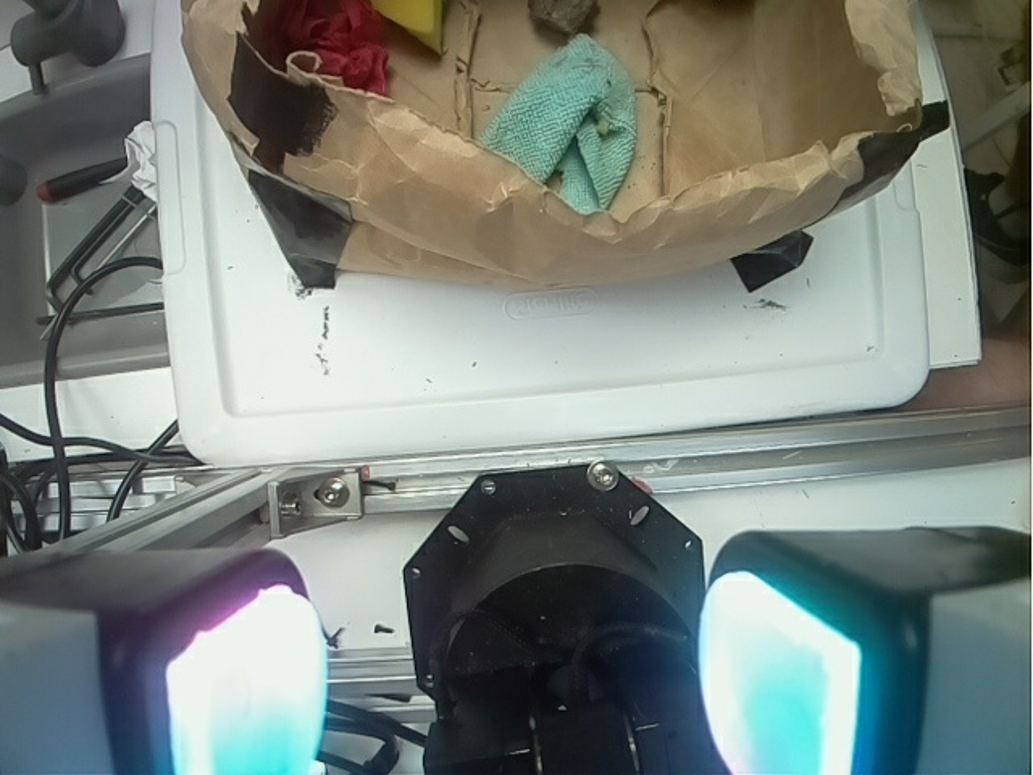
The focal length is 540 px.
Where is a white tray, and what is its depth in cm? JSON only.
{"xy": [533, 357], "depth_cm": 28.9}
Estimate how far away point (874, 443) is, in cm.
28.1
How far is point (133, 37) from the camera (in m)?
0.32
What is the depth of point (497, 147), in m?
0.26
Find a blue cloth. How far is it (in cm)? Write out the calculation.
Location: (573, 121)
Opposite edges: (523, 81), (632, 159)
Size in the image = √((632 - 523)² + (159 - 81)²) = 134 px
True size ≈ 6.8 cm
Depth = focal length × true size / size in the image = 540 × 6.8 / 134 = 27.4 cm
